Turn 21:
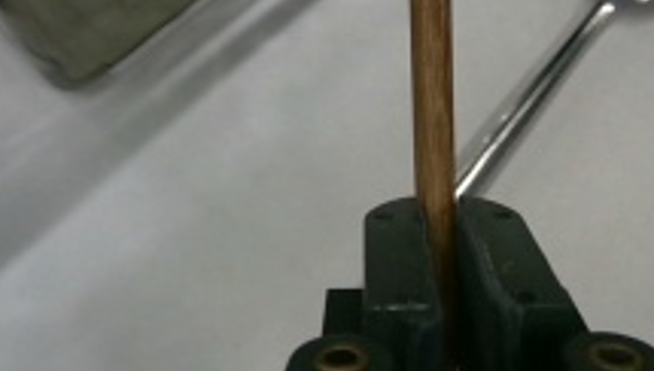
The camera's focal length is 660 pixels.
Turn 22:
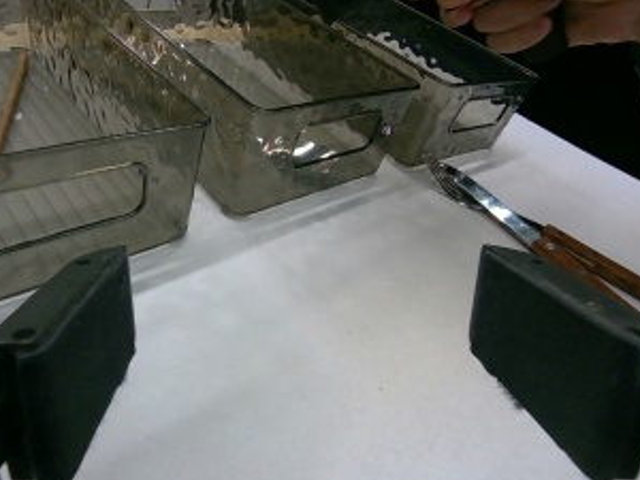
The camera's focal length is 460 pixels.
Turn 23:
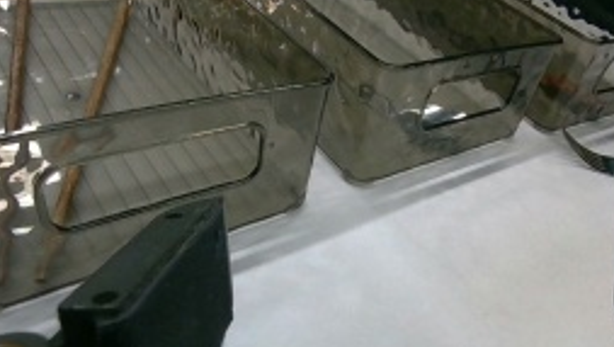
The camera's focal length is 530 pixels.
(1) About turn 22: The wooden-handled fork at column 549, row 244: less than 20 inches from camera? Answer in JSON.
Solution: {"answer": true}
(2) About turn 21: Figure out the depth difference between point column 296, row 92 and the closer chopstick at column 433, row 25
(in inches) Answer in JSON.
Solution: {"answer_in": 4.0}
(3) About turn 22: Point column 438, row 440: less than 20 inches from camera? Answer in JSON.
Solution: {"answer": true}
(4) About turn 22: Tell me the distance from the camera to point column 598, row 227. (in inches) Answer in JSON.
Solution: {"answer_in": 17.0}
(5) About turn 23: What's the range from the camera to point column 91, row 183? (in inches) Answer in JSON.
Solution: {"answer_in": 10.5}
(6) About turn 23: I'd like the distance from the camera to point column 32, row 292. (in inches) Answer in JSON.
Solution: {"answer_in": 8.3}
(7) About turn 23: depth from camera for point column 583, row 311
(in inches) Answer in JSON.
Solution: {"answer_in": 9.6}
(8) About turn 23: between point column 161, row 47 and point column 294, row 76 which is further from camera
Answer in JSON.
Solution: {"answer": "point column 161, row 47"}
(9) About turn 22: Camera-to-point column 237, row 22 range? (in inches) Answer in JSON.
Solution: {"answer_in": 18.4}
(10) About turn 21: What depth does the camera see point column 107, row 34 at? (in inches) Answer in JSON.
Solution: {"answer_in": 7.2}
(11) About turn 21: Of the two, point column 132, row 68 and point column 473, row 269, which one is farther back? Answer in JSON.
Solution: {"answer": "point column 132, row 68"}
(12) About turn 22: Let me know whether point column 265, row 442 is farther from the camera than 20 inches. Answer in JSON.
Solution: {"answer": false}
